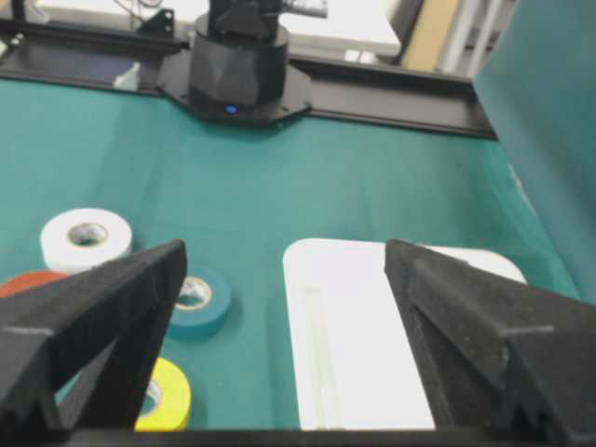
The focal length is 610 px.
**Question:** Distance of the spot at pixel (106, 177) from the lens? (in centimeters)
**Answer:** 63.2 cm

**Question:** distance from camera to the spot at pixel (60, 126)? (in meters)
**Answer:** 0.692 m

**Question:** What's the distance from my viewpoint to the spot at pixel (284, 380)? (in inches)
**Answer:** 18.4 in

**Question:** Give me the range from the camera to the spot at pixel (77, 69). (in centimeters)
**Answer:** 79.6 cm

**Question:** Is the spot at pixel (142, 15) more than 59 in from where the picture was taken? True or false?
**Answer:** false

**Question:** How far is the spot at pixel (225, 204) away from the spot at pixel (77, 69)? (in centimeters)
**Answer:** 32.8 cm

